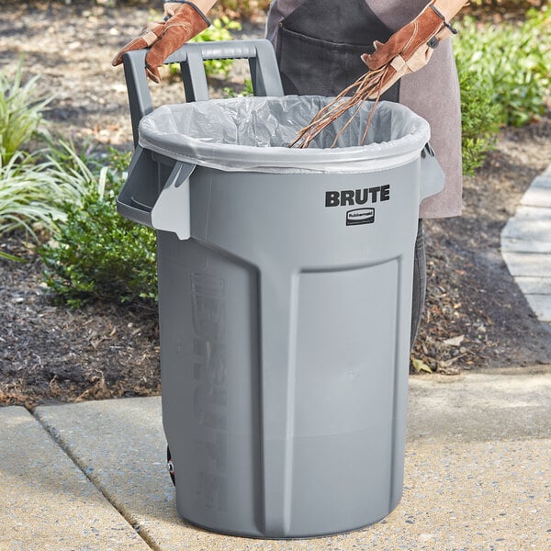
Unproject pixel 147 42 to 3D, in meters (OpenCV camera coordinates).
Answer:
(-0.34, -0.61, 4.37)

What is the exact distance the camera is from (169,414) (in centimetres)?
439

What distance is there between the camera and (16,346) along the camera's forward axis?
6.07m

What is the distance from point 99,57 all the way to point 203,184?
8.23m

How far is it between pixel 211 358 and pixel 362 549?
0.65 meters

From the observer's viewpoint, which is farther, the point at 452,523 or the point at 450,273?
the point at 450,273

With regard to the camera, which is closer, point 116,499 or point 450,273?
point 116,499

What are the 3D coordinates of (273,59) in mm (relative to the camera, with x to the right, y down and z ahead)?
(-7, -620, 4770)

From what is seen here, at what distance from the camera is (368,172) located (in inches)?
151

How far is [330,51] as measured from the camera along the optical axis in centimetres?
504

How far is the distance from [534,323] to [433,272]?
0.59 meters

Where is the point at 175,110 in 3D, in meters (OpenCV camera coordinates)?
(-0.27, -0.44, 4.47)

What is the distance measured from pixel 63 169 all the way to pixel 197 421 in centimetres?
405

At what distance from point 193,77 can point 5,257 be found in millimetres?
2834

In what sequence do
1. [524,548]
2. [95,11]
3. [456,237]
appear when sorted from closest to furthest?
[524,548], [456,237], [95,11]

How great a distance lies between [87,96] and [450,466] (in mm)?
5959

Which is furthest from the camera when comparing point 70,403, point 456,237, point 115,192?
point 456,237

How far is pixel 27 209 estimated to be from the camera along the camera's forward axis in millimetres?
7356

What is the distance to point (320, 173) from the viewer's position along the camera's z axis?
375cm

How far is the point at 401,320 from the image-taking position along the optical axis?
4.25m

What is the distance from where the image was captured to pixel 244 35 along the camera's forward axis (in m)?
13.7

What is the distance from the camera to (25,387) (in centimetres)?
575
